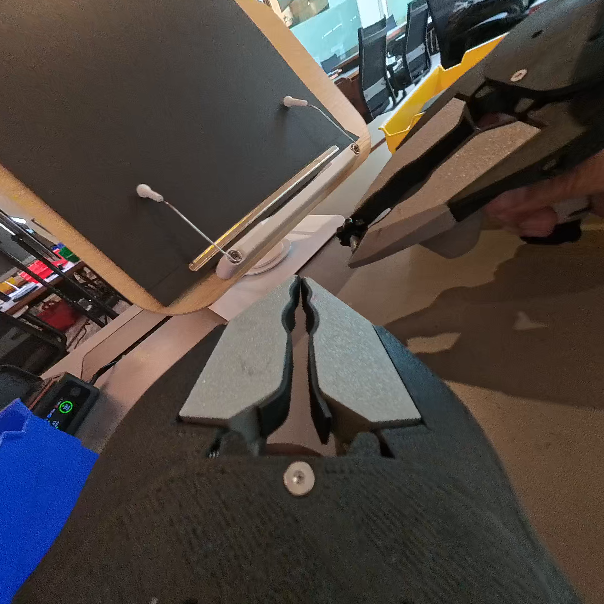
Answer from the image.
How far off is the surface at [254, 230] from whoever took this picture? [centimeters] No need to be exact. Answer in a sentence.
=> Measured from the camera, the surface at [254, 230] is 22 centimeters away.
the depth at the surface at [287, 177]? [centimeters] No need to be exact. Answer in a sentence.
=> The distance from the camera to the surface at [287, 177] is 26 centimeters.
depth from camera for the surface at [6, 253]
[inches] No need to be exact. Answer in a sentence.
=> The range from the camera to the surface at [6, 253] is 49 inches.
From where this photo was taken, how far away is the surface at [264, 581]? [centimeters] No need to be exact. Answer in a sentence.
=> The depth of the surface at [264, 581] is 4 centimeters.
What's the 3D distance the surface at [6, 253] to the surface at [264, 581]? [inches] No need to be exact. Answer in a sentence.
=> The actual distance between the surface at [6, 253] and the surface at [264, 581] is close to 75 inches.
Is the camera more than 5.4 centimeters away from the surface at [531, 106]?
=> yes
